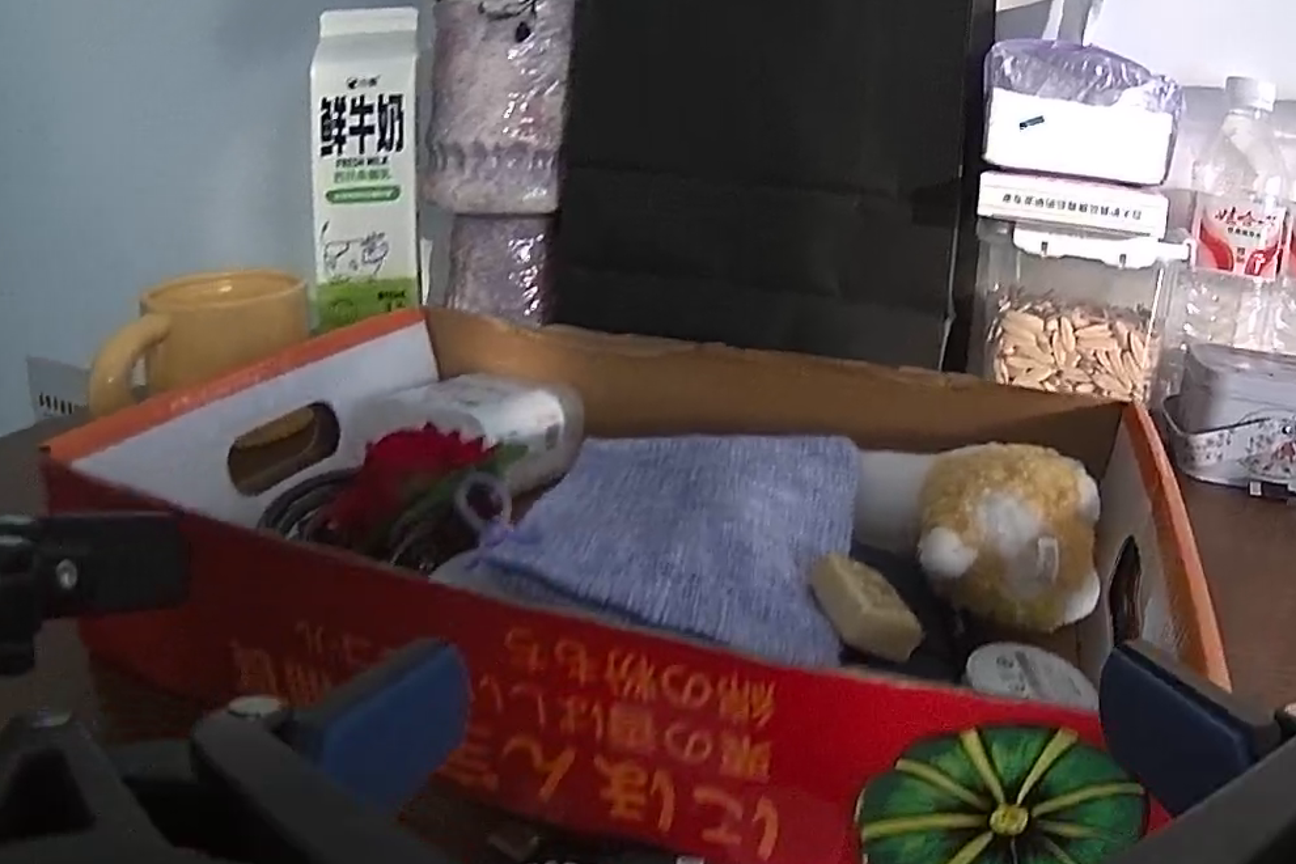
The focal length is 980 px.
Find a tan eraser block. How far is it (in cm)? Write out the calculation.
Pixel: (867, 610)
Opposite edges: (825, 555), (902, 660)
Apparent size = √((902 − 825)² + (660 − 555)²) = 130 px
True size ≈ 3.6 cm
Depth = focal length × true size ÷ apparent size = 980 × 3.6 ÷ 130 = 27.1 cm
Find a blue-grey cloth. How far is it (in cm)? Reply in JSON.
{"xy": [670, 534], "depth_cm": 26.2}
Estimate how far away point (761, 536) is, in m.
0.28
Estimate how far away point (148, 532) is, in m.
0.16
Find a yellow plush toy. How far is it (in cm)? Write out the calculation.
Pixel: (1006, 528)
Opposite edges: (1009, 444), (1009, 626)
Apparent size = 626 − 444 = 182 px
True size ≈ 5.6 cm
Depth = focal length × true size ÷ apparent size = 980 × 5.6 ÷ 182 = 30.2 cm
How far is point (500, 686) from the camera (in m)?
0.20
